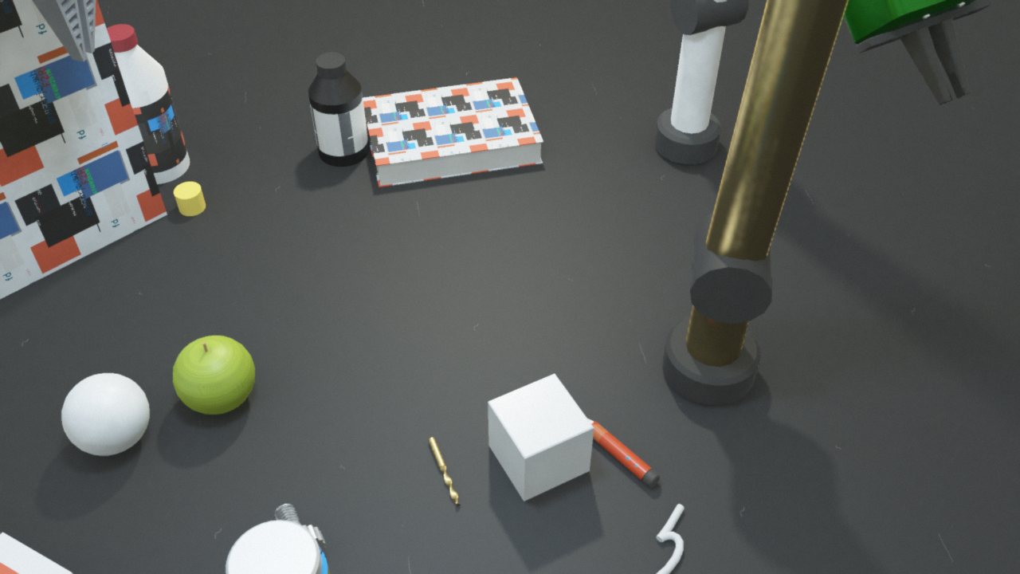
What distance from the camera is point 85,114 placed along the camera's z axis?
0.912 m

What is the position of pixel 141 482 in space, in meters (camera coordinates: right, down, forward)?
(-0.299, 0.159, 0.815)

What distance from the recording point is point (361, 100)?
105.9cm

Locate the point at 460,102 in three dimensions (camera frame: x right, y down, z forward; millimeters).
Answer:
(-55, -207, 1127)

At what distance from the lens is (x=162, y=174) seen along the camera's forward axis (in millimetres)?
1067

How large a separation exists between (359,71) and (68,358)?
0.503m

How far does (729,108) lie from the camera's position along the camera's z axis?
117.1 centimetres

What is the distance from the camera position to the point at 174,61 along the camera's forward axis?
4.052 feet

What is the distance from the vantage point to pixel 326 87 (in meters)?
1.032

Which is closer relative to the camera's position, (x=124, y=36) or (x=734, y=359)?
(x=734, y=359)

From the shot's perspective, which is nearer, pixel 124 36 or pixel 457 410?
pixel 457 410

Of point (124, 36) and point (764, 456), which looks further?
point (124, 36)

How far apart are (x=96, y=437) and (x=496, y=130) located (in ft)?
1.705

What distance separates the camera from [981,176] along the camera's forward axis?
1085 mm

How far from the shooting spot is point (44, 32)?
2.771ft

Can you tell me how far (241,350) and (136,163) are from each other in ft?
0.848

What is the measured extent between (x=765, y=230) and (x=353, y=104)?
488 mm
